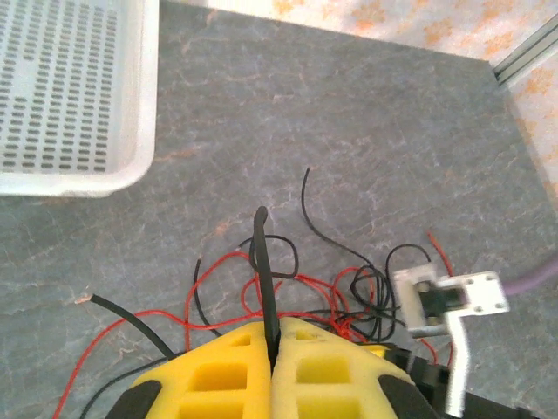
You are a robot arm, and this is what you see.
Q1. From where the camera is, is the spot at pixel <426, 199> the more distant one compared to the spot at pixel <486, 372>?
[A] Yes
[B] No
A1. A

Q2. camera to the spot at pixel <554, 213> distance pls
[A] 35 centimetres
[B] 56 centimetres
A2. B

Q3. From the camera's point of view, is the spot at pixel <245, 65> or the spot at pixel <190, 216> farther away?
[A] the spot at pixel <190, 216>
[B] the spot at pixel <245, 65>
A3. B

